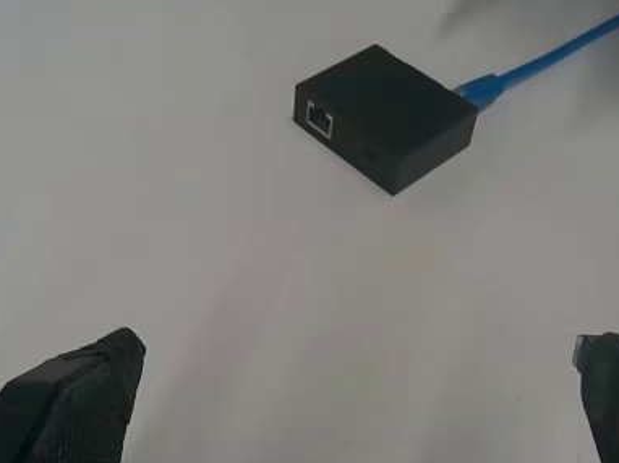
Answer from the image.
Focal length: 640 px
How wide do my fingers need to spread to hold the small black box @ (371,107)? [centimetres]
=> Looks like 5.6 cm.
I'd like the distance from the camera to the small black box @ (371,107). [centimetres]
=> 23.2 cm, roughly.
